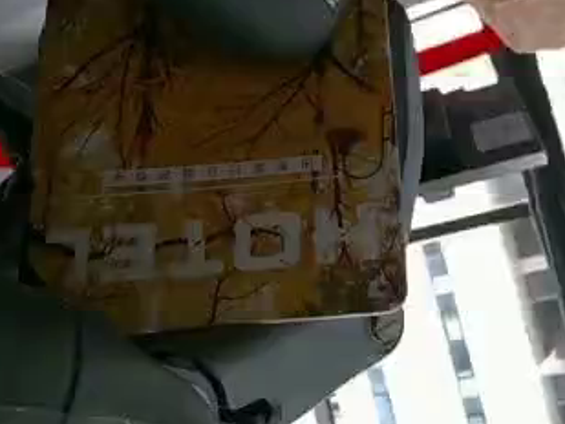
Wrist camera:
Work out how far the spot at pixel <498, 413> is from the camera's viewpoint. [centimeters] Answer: approx. 346.4 cm
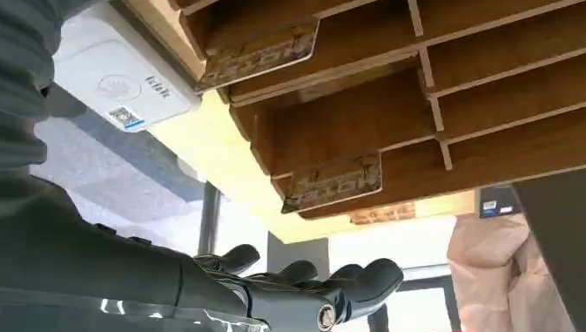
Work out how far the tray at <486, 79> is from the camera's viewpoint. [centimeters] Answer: approx. 17.1 cm
